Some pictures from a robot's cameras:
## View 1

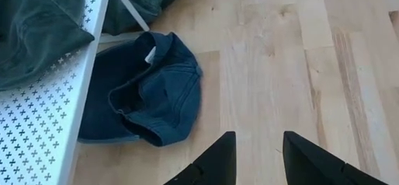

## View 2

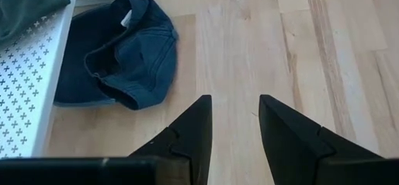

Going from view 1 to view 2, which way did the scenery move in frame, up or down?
up

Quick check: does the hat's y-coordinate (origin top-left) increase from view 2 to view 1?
yes

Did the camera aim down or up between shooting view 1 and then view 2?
down

